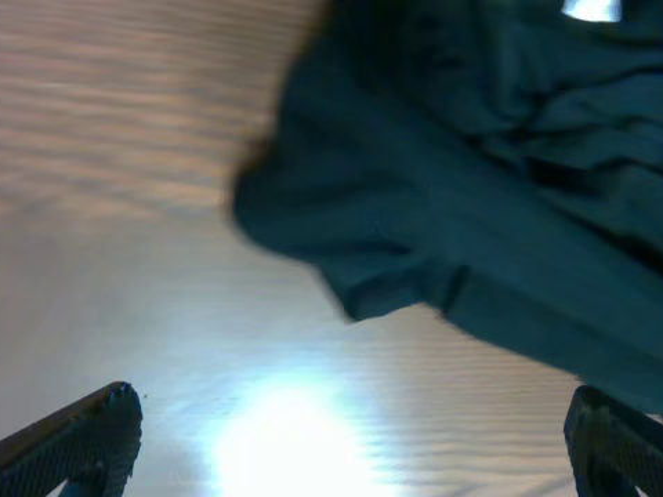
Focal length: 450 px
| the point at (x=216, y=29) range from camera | 257 mm |
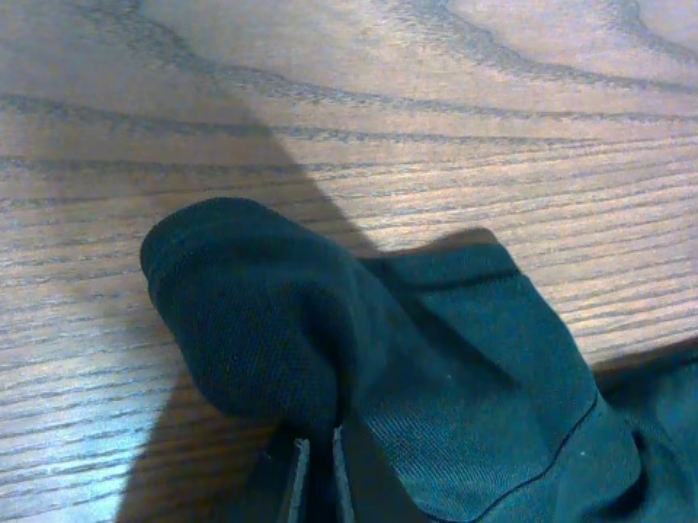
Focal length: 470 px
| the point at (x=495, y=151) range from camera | 193 mm |
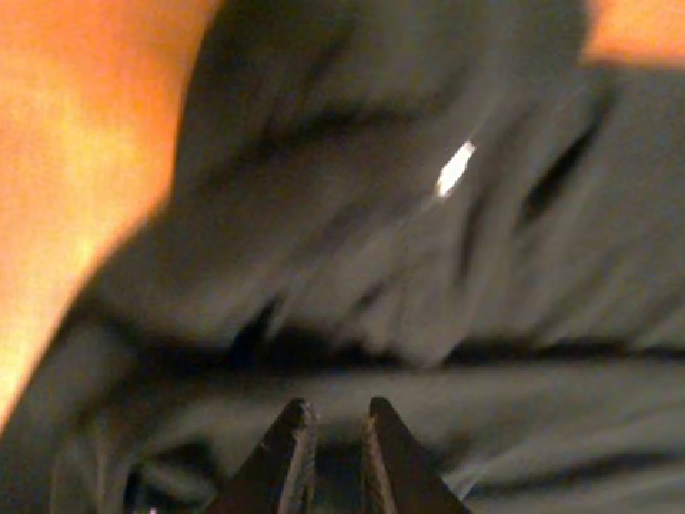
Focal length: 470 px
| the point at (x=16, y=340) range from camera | 194 mm |
